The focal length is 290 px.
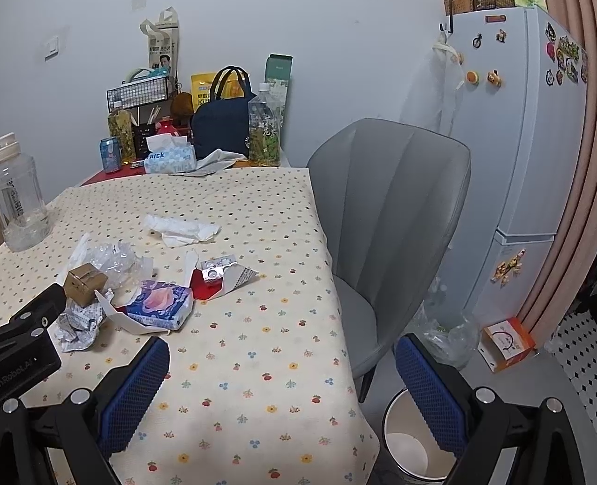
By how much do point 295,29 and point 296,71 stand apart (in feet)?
0.611

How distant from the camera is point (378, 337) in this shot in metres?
0.633

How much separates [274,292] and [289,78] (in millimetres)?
922

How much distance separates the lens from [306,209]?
1.741 feet

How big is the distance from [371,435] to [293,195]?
18.59 inches

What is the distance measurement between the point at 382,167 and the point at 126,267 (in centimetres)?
63.3

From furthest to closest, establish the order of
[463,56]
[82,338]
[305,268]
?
[463,56] → [305,268] → [82,338]

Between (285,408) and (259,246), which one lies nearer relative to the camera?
(285,408)

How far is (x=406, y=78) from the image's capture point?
3.419 ft

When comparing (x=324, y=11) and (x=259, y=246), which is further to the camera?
(x=324, y=11)

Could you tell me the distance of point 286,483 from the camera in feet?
0.472

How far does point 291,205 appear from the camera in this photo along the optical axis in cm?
53.6

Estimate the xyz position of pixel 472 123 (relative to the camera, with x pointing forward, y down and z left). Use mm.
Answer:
(912, -474, -695)

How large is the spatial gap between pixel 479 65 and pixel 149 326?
1268 mm

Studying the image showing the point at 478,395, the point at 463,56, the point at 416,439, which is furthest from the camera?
the point at 463,56

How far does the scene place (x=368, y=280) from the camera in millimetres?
755

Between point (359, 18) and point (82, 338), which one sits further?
point (359, 18)

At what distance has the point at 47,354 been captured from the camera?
8.0 cm

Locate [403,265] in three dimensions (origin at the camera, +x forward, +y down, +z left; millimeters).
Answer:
(609, 50, -236)

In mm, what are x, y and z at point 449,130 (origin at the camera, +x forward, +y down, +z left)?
(1045, -485, -655)

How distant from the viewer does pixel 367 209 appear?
0.743m

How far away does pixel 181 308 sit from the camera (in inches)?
10.39

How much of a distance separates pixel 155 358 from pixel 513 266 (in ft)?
4.061
